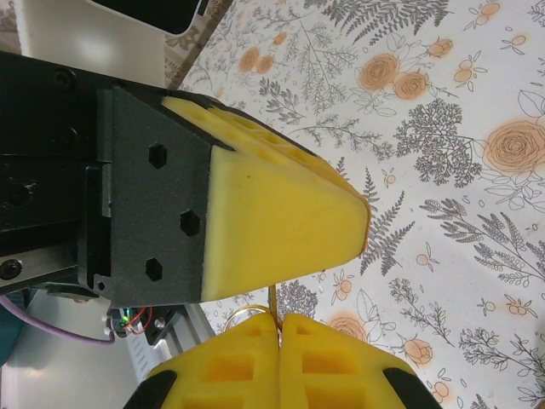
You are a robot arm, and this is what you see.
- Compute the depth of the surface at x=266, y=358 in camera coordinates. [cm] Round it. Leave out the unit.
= 7
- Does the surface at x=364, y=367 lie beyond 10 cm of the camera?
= No
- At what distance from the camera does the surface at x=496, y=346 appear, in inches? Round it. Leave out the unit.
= 8
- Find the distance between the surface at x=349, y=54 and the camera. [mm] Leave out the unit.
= 357
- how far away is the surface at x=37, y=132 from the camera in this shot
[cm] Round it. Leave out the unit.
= 8
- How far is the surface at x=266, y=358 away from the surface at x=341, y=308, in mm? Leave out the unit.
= 228
